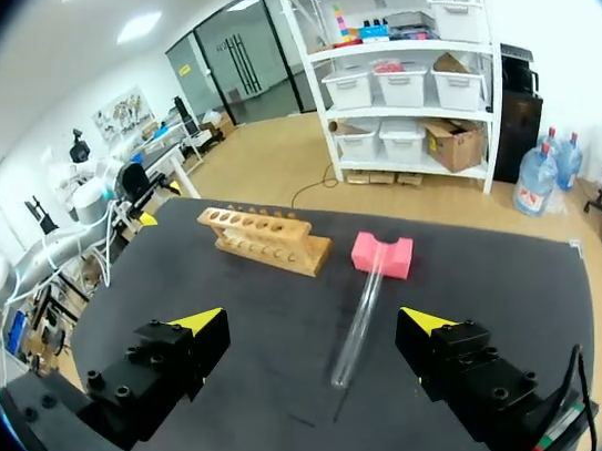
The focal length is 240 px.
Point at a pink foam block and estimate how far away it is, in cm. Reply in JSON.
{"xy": [397, 254], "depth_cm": 30.2}
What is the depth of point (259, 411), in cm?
22.7
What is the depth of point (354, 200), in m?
1.65
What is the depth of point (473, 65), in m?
1.07
